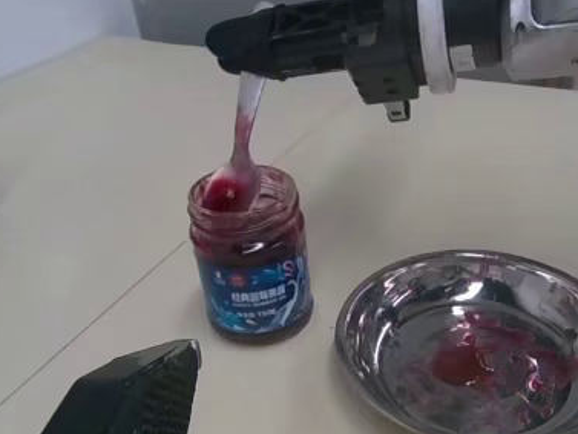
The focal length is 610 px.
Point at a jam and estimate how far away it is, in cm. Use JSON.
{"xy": [252, 255], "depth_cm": 28.3}
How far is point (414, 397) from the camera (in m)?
0.28
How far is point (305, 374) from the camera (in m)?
0.30
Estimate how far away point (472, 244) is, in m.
0.38
